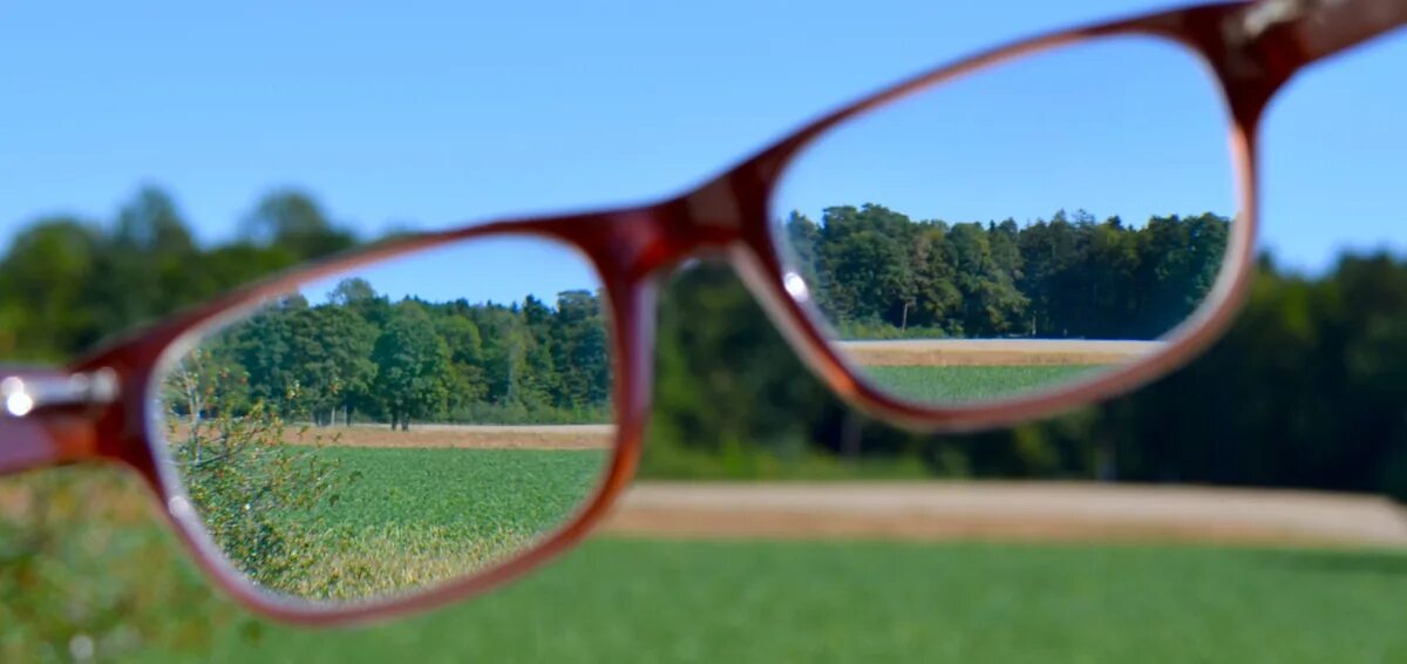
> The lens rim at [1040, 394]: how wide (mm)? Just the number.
51
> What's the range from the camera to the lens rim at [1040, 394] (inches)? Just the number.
11.9
